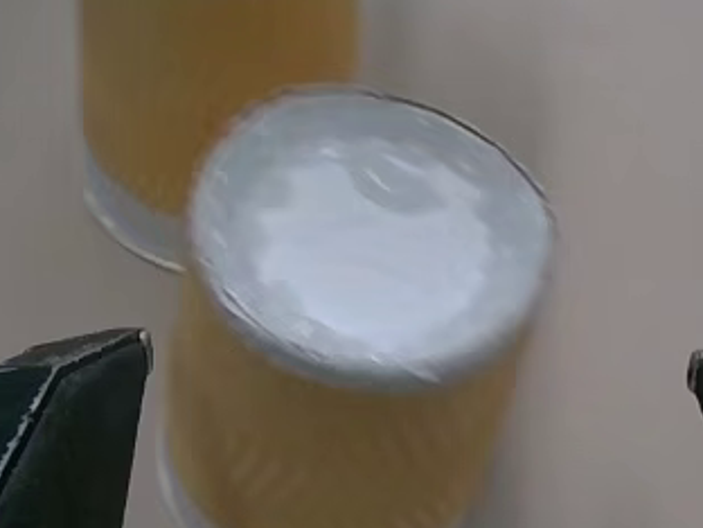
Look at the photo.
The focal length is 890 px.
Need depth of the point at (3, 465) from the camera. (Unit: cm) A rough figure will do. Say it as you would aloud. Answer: Six centimetres
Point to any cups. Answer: (330, 341)
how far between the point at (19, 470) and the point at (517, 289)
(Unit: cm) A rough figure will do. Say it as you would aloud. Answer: Eight centimetres
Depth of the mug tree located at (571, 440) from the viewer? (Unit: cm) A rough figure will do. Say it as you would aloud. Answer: Not in view
